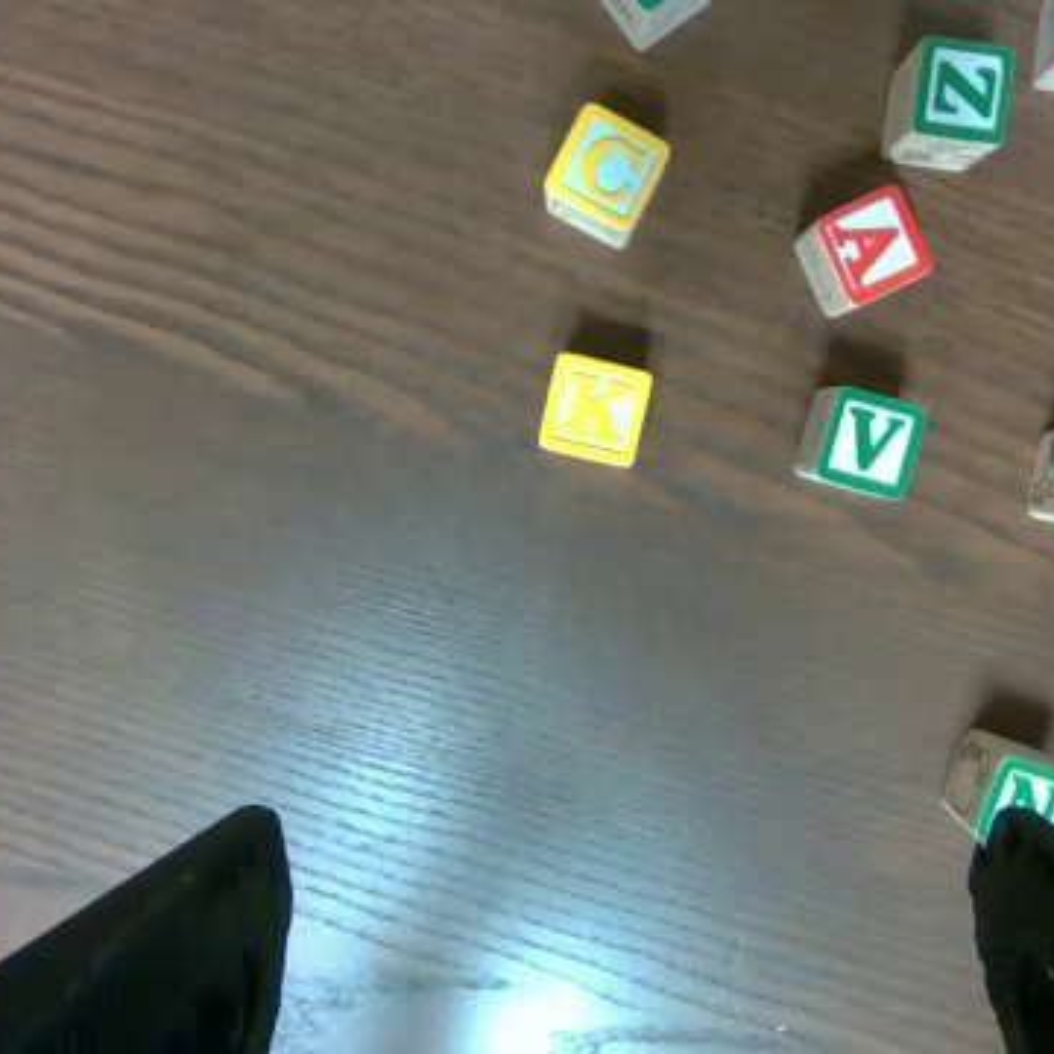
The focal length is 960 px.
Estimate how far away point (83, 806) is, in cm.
32.6
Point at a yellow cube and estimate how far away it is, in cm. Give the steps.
Pixel: (613, 159)
Opposite edges: (580, 226), (631, 123)
Size in the image = sqrt((631 - 580)^2 + (226 - 123)^2) = 115 px
Physical size: about 3.4 cm
Distance = focal length * physical size / size in the image = 960 * 3.4 / 115 = 28.4 cm
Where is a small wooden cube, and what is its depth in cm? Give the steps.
Pixel: (952, 83)
Opposite edges: (891, 96), (1007, 113)
Size in the image = sqrt((1007 - 891)^2 + (113 - 96)^2) = 117 px
Physical size: about 3.6 cm
Distance = focal length * physical size / size in the image = 960 * 3.6 / 117 = 29.5 cm
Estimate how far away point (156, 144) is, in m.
0.31
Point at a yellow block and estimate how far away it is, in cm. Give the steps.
Pixel: (601, 390)
Opposite edges: (550, 399), (644, 421)
Size in the image = sqrt((644 - 550)^2 + (421 - 399)^2) = 97 px
Physical size: about 3.0 cm
Distance = focal length * physical size / size in the image = 960 * 3.0 / 97 = 29.7 cm
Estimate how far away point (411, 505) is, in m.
0.32
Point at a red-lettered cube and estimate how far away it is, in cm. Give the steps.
Pixel: (862, 250)
Opposite edges: (843, 210), (884, 294)
Size in the image = sqrt((884 - 843)^2 + (294 - 210)^2) = 93 px
Physical size: about 2.9 cm
Distance = focal length * physical size / size in the image = 960 * 2.9 / 93 = 29.9 cm
